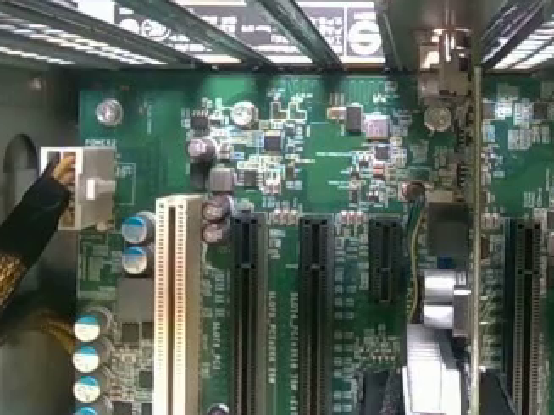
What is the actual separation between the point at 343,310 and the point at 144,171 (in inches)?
2.93

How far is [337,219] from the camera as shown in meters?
0.20

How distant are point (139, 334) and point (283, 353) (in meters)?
0.04

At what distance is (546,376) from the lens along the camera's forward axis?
7.77 inches

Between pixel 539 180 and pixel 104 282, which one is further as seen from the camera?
pixel 104 282

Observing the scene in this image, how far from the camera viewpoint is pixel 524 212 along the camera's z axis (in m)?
0.19

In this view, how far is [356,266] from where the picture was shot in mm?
205

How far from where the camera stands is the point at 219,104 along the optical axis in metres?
0.21

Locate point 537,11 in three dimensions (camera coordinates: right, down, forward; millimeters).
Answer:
(41, -31, 99)

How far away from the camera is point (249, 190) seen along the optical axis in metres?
0.21

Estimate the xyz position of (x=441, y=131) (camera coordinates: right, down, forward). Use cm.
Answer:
(4.9, -2.3, 19.6)

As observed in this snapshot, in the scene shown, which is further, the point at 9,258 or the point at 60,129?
the point at 60,129

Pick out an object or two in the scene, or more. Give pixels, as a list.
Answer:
- gpu (441, 285)

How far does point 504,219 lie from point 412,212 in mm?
28

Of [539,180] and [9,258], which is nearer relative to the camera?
[9,258]

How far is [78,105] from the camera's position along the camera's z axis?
22.7cm

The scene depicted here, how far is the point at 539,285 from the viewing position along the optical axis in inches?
7.55

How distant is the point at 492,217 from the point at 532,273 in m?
0.02
